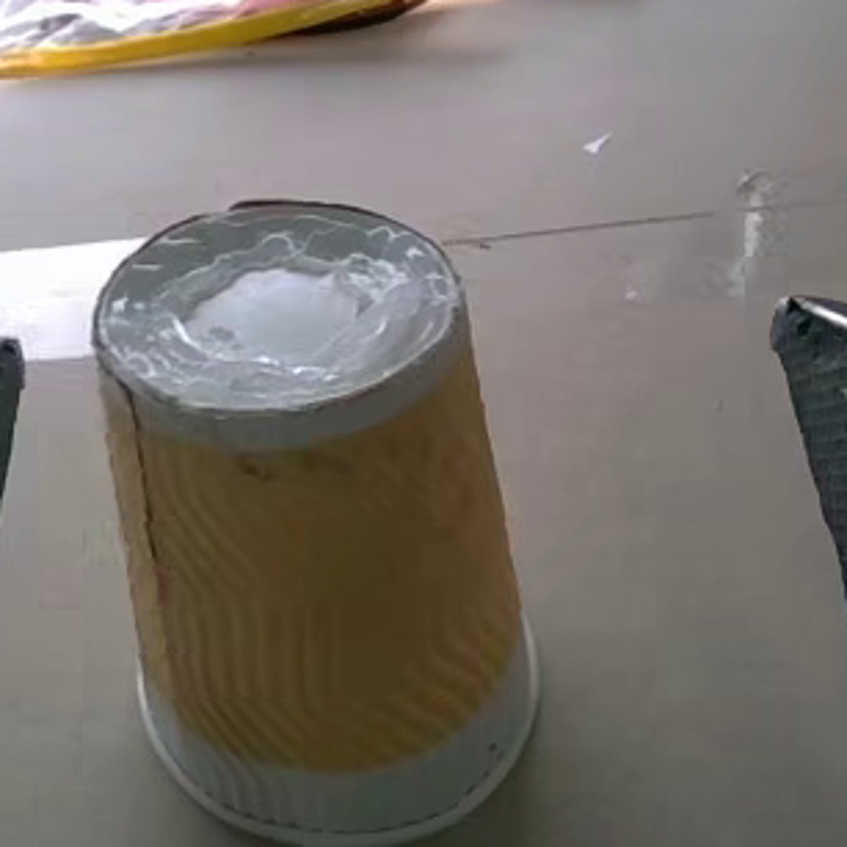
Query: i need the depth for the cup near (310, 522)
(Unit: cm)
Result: 14.9cm
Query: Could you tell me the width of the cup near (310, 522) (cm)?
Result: 5.9cm
